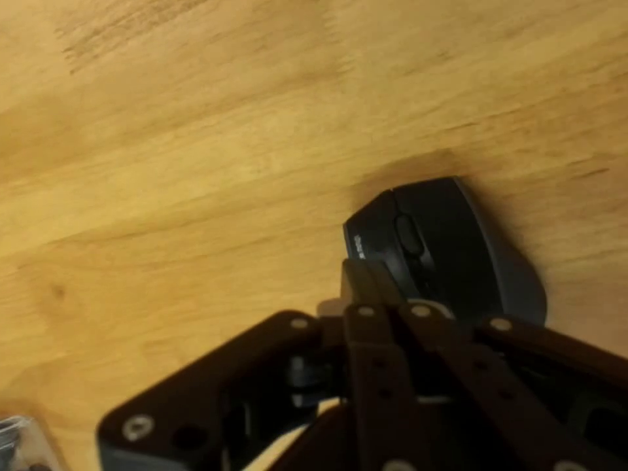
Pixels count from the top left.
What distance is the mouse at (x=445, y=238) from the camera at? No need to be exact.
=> 20 centimetres
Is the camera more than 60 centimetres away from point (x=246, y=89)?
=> No
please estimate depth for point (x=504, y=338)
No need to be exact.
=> 12 centimetres
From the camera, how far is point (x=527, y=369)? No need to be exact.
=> 12 centimetres
